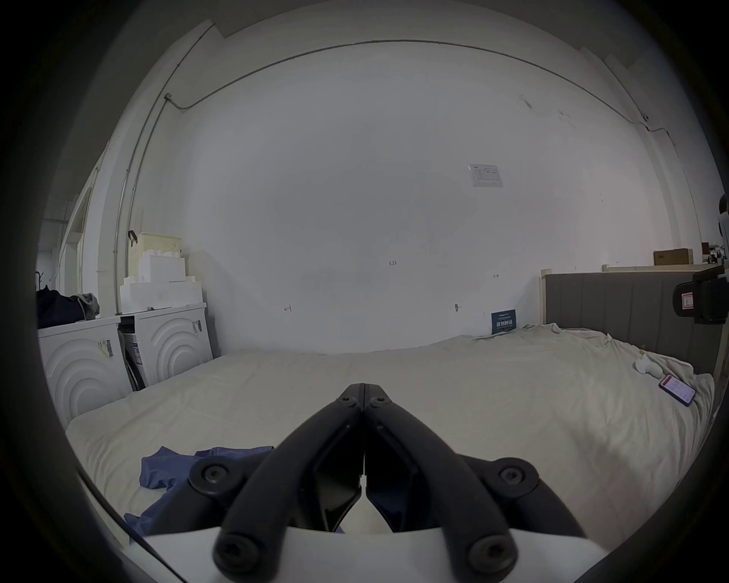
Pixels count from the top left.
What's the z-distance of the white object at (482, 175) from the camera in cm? 109.3
